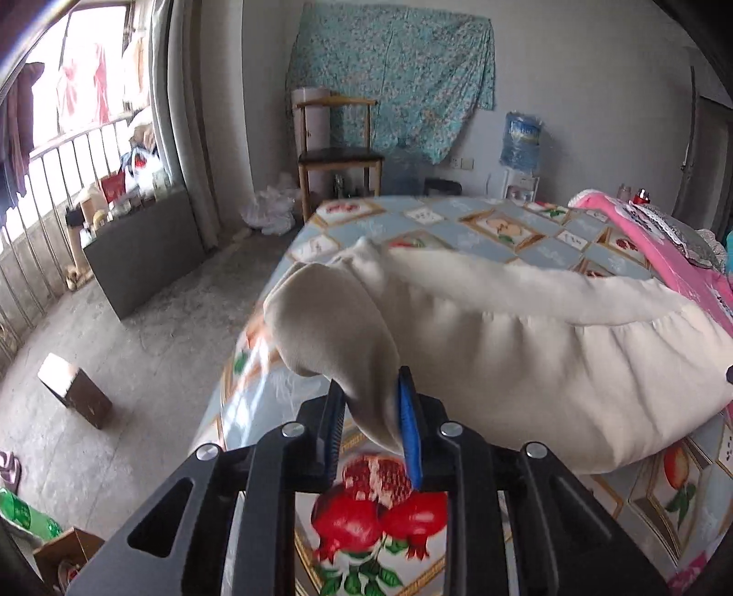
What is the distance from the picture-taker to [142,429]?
1.960 ft

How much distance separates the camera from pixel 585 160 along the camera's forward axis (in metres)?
1.40

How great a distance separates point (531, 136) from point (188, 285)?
6.808ft

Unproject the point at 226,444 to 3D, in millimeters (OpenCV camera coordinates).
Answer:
(-106, 102, 176)

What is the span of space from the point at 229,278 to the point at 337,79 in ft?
4.75

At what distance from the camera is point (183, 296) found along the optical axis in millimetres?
1061

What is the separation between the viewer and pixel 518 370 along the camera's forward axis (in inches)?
7.06

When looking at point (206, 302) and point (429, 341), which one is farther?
point (206, 302)

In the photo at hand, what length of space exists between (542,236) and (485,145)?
1.58m

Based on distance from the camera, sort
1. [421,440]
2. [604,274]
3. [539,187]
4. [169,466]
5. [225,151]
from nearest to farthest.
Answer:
[421,440] < [604,274] < [169,466] < [225,151] < [539,187]

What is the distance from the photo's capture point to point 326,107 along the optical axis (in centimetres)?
142.5

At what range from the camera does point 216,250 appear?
1.34 meters

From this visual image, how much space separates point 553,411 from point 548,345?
0.187ft

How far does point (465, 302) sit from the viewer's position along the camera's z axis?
0.23 m

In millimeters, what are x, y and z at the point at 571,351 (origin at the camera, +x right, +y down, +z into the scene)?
(165, 35, 182)

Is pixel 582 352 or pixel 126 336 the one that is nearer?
pixel 582 352

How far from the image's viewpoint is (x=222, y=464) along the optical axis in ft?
0.21

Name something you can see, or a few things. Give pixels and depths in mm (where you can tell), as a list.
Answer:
- water bottle (522,142)
- small cardboard box (76,390)
- cream garment (527,339): 196 mm
- wooden chair (339,161): 1147 mm
- fruit-print tablecloth (458,220): 459 mm
